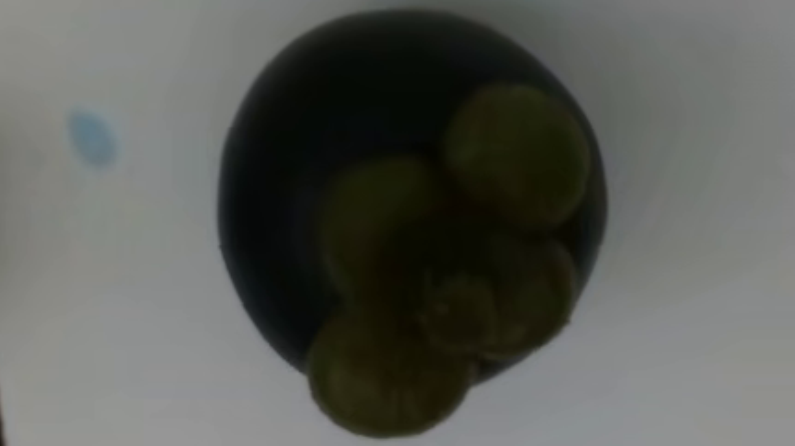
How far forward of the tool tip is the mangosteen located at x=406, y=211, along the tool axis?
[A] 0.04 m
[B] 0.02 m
[A] 0.04 m
